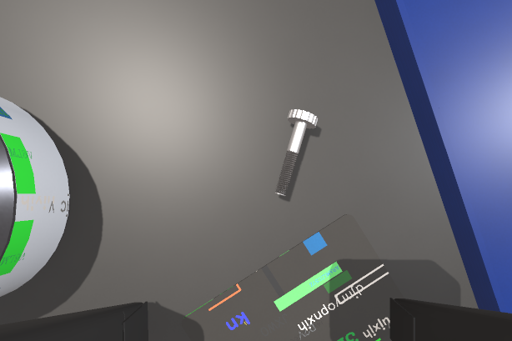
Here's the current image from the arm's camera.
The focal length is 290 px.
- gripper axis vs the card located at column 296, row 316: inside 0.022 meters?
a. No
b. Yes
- b. Yes
